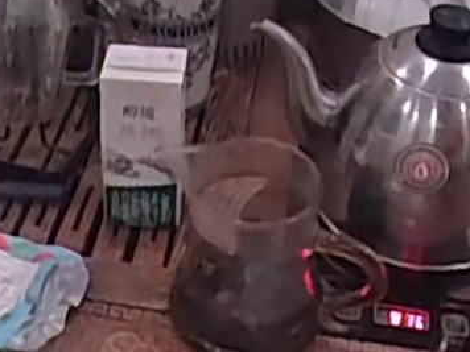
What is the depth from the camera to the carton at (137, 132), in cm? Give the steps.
Edges: (143, 46), (139, 227)
Physical size across the view ~ 11.5 cm
Size in pixels = sqrt((143 - 139)**2 + (227 - 46)**2) = 181 px
Focal length ~ 930 px
Distance from the camera = focal length * physical size / size in pixels = 930 * 11.5 / 181 = 59.1 cm
